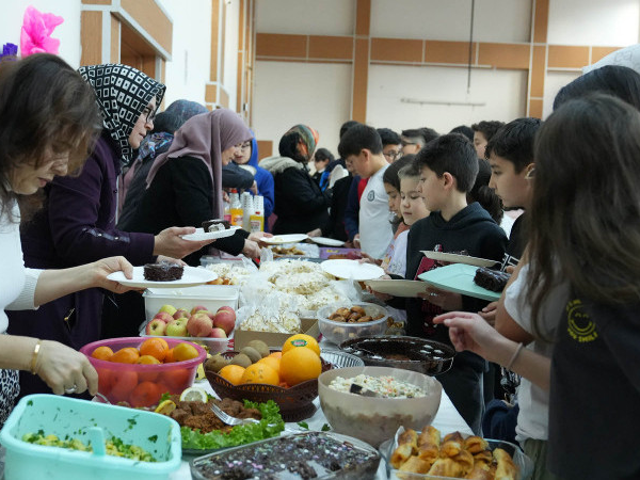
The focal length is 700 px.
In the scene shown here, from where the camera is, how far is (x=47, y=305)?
6.97 ft

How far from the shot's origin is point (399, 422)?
1462 millimetres

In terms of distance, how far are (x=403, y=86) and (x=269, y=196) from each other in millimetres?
8990

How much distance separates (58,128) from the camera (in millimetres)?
1463

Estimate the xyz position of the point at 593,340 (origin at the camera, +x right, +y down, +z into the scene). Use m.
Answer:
(0.44, 0.16, 1.14)

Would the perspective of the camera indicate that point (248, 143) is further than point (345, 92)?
No

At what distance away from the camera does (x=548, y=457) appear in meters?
1.21

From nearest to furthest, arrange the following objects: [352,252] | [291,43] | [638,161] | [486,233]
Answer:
[638,161] → [486,233] → [352,252] → [291,43]

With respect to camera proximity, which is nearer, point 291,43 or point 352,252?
point 352,252

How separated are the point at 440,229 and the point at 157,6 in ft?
9.30

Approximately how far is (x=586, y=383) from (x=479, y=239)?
1491 millimetres

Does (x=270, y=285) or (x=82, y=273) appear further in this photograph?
(x=270, y=285)

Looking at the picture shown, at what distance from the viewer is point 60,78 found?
1.47m

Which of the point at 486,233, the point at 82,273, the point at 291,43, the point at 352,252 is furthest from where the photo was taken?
the point at 291,43

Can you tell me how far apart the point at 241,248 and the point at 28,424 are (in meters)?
2.35

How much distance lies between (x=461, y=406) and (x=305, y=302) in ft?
2.31

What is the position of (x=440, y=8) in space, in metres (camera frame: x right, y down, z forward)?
(2.43, -4.71, 14.30)

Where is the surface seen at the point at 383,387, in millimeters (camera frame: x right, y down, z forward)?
(141, 330, 1567)

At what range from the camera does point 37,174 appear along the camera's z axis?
5.00ft

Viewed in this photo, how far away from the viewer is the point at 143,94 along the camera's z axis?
2489 mm

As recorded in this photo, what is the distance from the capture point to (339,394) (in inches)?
57.9

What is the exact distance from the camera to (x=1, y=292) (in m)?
1.50

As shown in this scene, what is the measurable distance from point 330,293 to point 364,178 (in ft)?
8.81
